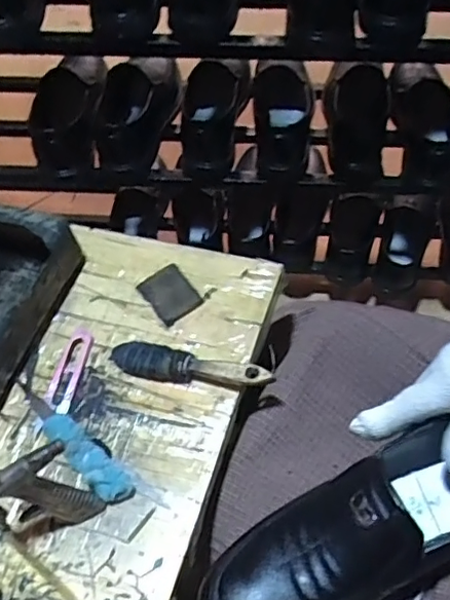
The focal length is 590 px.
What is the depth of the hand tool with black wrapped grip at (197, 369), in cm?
50.6
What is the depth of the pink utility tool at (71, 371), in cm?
51.9
